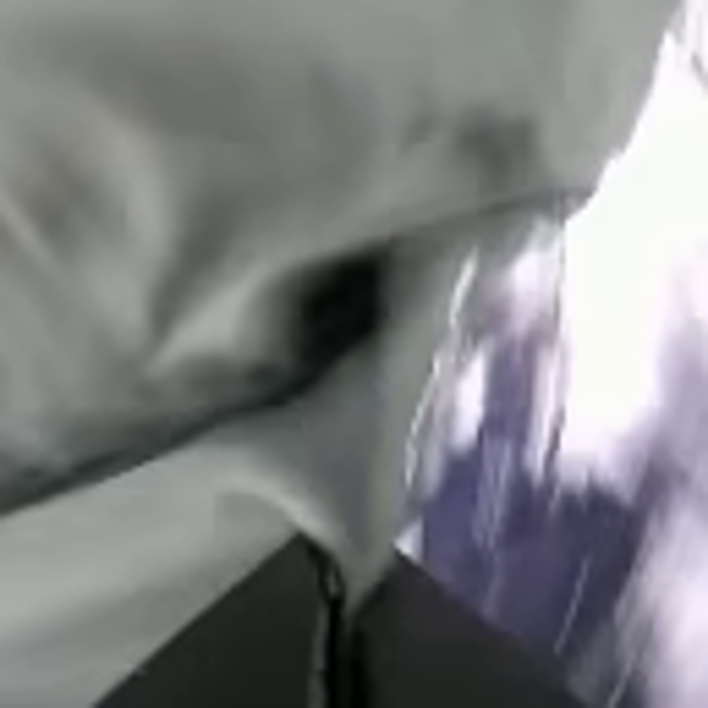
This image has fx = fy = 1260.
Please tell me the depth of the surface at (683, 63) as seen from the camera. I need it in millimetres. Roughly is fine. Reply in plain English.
Approximately 286 mm.
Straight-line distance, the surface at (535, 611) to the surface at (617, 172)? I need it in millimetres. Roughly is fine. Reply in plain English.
roughly 125 mm
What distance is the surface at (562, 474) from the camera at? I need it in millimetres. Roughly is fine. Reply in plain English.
The depth is 335 mm.
